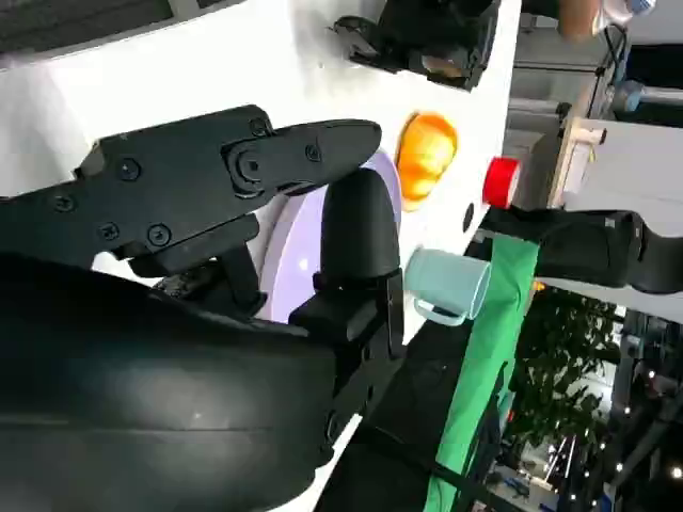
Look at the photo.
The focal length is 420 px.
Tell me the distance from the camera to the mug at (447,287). approximately 0.52 m
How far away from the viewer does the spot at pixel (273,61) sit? approximately 0.24 m
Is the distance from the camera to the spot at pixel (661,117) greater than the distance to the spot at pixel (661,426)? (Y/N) N
